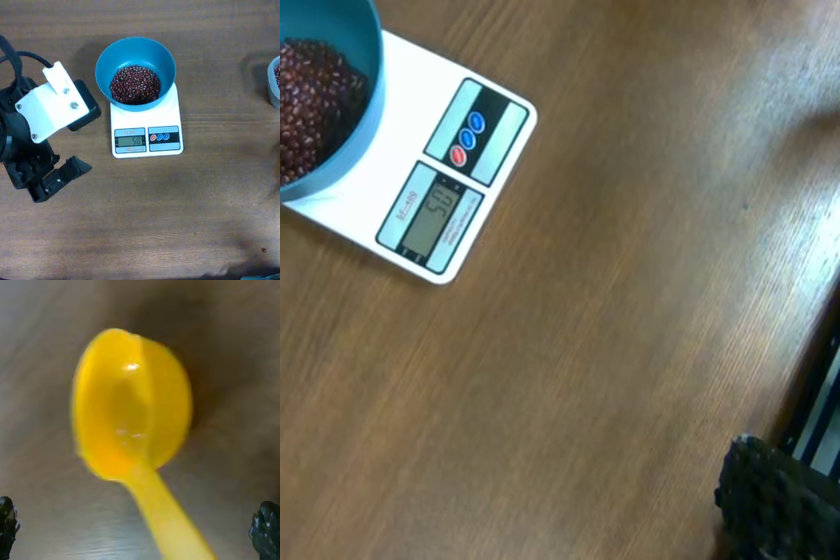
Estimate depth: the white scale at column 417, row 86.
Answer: Somewhere near 36.5 cm.
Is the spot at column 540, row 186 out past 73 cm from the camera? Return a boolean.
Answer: false
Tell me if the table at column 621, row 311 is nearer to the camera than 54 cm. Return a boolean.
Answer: true
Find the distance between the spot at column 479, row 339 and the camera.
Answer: It's 36.6 cm away.
